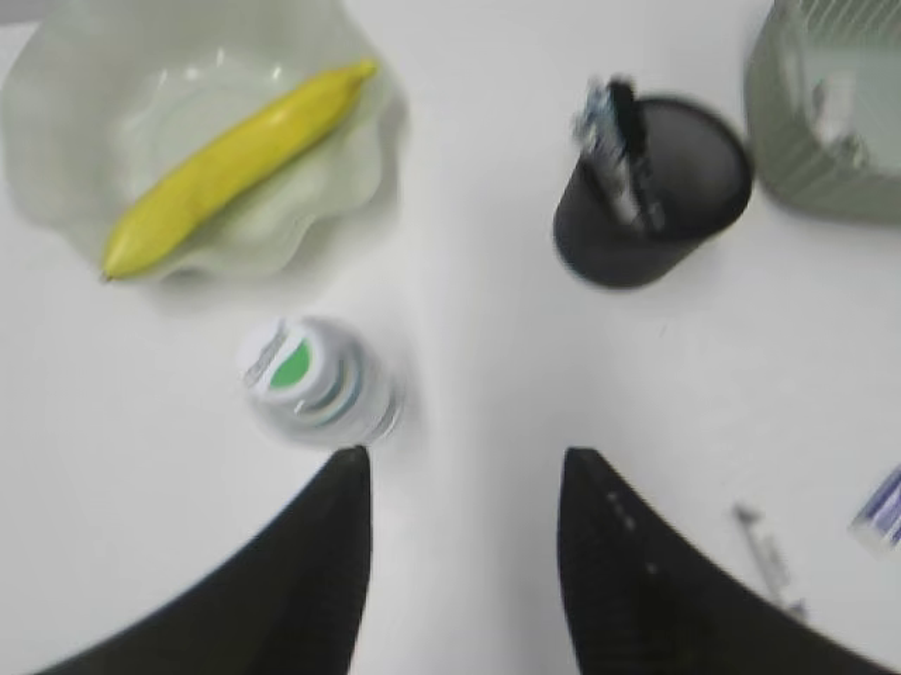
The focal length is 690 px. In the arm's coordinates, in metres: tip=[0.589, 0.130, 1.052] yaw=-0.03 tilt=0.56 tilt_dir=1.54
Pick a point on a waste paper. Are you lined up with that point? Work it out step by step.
Waste paper: pixel (845, 106)
Spot straight below the gripper: (454, 468)
Offset right in the picture ~ 0.244 m
Offset up in the picture ~ 0.226 m
Picture right, in the arm's axes = (cos(yaw), sin(yaw)) = (cos(-0.03), sin(-0.03)) = (1.000, -0.030)
Picture up, in the arm's axes = (-sin(yaw), cos(yaw)) = (0.030, 1.000)
Move = offset right * picture right + offset up * picture up = 0.244 * (1.000, -0.030) + 0.226 * (0.030, 1.000) = (0.251, 0.219) m
Goal = tip + move = (0.589, 0.130) + (0.251, 0.219) = (0.840, 0.349) m
Length of the move = sqrt(0.251**2 + 0.219**2) = 0.333 m
Lined up (within 0.02 m)? 0.333 >= 0.02, so no
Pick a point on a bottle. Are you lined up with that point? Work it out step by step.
Bottle: pixel (303, 373)
Spot straight below the gripper: (454, 468)
Offset right in the picture ~ -0.053 m
Offset up in the picture ~ 0.035 m
Picture right, in the arm's axes = (cos(yaw), sin(yaw)) = (cos(-0.03), sin(-0.03)) = (1.000, -0.030)
Picture up, in the arm's axes = (-sin(yaw), cos(yaw)) = (0.030, 1.000)
Move = offset right * picture right + offset up * picture up = -0.053 * (1.000, -0.030) + 0.035 * (0.030, 1.000) = (-0.052, 0.037) m
Goal = tip + move = (0.589, 0.130) + (-0.052, 0.037) = (0.537, 0.167) m
Length of the move = sqrt((-0.052)**2 + 0.037**2) = 0.064 m
Lined up (within 0.02 m)? 0.064 >= 0.02, so no
